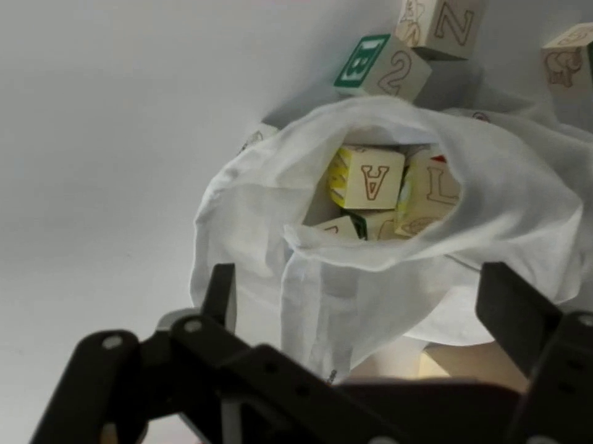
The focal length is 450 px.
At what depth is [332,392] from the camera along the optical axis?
0.084 metres

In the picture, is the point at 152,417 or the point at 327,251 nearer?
the point at 152,417

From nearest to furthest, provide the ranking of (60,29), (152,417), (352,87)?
(152,417), (60,29), (352,87)

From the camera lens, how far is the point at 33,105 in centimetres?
19.5

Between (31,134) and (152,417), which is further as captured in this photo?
(31,134)

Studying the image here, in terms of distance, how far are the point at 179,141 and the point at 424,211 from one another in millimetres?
133

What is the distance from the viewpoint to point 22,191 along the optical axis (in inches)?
8.05

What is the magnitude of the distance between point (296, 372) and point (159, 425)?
0.223 meters

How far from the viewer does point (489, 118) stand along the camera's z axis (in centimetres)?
25.5

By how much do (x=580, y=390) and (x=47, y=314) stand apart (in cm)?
22.9

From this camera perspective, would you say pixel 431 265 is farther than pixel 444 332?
No

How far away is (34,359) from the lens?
0.232m

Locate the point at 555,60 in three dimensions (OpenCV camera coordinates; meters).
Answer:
(0.155, -0.097, 0.281)

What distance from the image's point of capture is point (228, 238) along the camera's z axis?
228 millimetres

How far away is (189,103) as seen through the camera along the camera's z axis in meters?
0.220

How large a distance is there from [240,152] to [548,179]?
0.473 ft

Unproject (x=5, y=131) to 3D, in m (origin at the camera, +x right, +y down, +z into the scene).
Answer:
(-0.128, -0.040, 0.194)

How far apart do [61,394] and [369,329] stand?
162 mm

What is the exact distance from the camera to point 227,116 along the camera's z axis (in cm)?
22.9

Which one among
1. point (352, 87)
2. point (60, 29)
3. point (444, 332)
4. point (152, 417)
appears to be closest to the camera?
point (152, 417)

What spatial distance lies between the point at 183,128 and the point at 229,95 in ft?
0.093

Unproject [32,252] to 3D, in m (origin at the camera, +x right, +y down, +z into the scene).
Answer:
(-0.129, 0.015, 0.215)

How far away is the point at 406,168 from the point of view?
24.9 centimetres
